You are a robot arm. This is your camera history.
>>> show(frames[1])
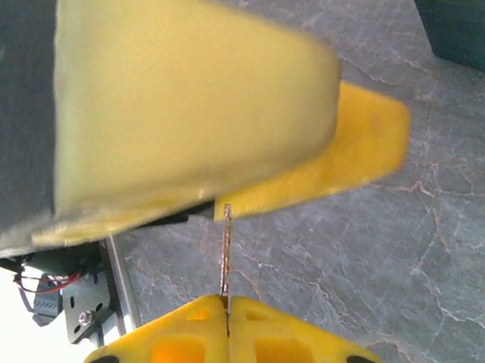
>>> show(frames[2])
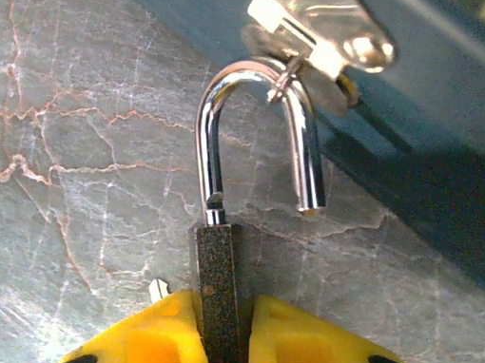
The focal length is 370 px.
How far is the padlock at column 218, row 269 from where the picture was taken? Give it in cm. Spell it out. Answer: Seven centimetres
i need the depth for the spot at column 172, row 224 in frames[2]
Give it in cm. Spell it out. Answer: Ten centimetres
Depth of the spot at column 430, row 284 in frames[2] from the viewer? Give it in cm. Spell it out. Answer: Ten centimetres
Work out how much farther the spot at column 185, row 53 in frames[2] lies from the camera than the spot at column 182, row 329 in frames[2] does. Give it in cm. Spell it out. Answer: Three centimetres
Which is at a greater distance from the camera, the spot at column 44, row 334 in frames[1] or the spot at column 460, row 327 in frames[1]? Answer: The spot at column 44, row 334 in frames[1]
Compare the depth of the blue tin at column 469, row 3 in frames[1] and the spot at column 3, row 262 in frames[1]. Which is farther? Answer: The spot at column 3, row 262 in frames[1]
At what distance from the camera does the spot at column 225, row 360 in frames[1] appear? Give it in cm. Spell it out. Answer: Six centimetres
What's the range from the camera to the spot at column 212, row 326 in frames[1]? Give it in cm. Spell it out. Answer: Eight centimetres
